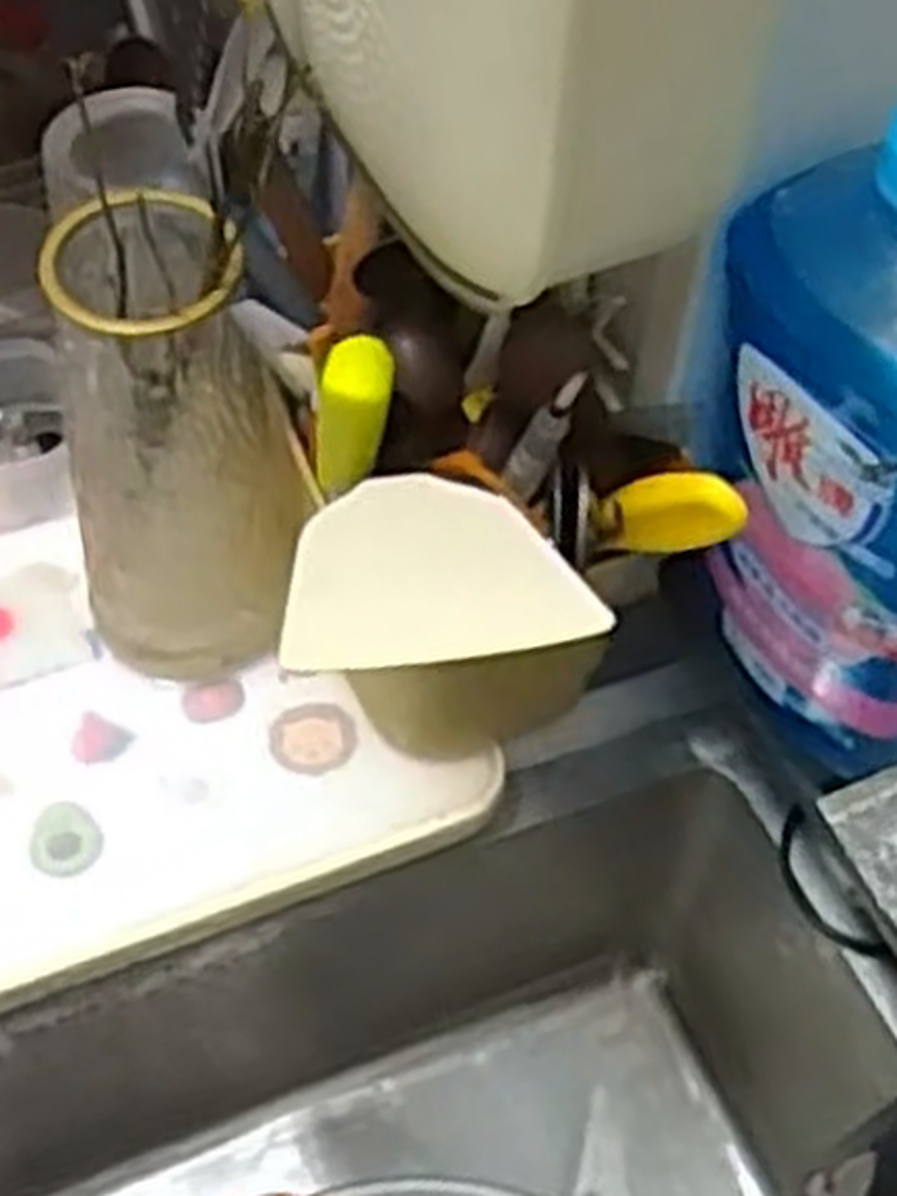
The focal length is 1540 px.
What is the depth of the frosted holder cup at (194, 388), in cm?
57.5
